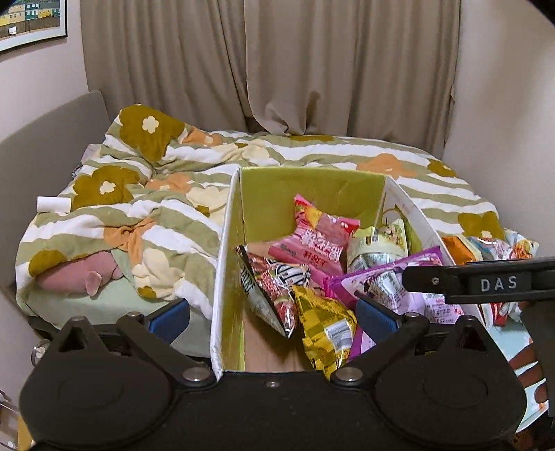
Operator: The spot at pixel <94, 66> is how far from the camera? Report lengths in millimetres. Digits only.
Robot: 960
Operator: I want to know how far the spot at pixel <314, 20> is from the camera. Report lengths in millimetres. Digits only.
Robot: 907
Operator: What's the depth of the spot at pixel <169, 62> in this frame? Report lengths in millimetres. Digits only.
Robot: 1066
Operator: Using depth, how far is the spot at pixel <444, 69> from the spot at pixel <314, 20>? Report lengths in millimetres. Digits only.
Robot: 822
Operator: How much distance lies between the spot at pixel <424, 102> and the spot at pixel <94, 66>, point to point? Report lengths in millimetres. Digits only.
Robot: 1960
Operator: How far into the scene is the spot at pixel <444, 69>, counting from the camera? Report lengths in millimetres. Digits only.
Robot: 1022
